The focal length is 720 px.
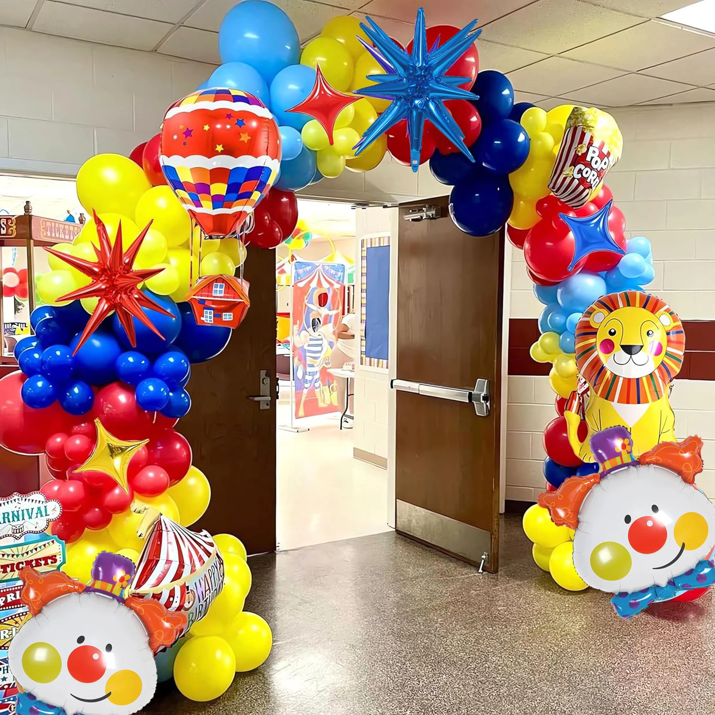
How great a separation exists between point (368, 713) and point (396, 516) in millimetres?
1969

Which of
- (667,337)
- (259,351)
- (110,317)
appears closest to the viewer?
(110,317)

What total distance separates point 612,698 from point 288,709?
1117 millimetres

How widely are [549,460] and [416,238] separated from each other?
4.71ft

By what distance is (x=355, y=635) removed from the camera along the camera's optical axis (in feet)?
9.75

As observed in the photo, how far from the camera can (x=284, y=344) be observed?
34.4 ft

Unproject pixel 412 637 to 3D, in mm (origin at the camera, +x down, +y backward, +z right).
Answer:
(1144, -2953, 225)

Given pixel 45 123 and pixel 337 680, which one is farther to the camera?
pixel 45 123

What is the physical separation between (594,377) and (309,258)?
1004 cm

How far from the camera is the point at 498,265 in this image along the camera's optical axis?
3.51m

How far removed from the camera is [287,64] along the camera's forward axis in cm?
257

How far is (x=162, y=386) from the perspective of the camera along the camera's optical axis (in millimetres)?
2270

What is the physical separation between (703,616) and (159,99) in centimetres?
336

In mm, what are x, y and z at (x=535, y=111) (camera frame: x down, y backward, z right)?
(-1011, -2971, 733)

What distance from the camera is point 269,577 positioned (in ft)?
11.8

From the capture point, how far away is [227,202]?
2127 millimetres

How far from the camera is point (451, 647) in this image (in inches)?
113

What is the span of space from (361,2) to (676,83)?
1.97m

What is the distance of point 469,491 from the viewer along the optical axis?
3762mm

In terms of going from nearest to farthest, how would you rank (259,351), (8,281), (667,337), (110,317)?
(110,317)
(667,337)
(259,351)
(8,281)

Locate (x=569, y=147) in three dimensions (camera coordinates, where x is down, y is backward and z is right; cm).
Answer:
(-82, -282, 83)

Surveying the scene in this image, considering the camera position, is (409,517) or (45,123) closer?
(45,123)

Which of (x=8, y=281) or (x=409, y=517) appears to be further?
(x=8, y=281)
